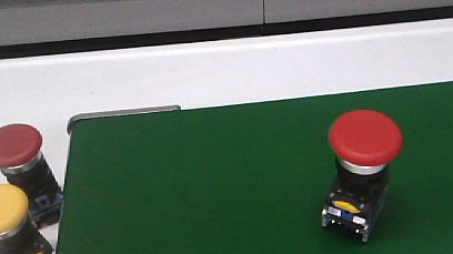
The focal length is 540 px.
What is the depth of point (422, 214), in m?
0.343
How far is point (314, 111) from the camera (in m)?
0.398
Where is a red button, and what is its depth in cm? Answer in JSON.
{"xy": [365, 138], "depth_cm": 28.1}
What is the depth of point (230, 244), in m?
0.327
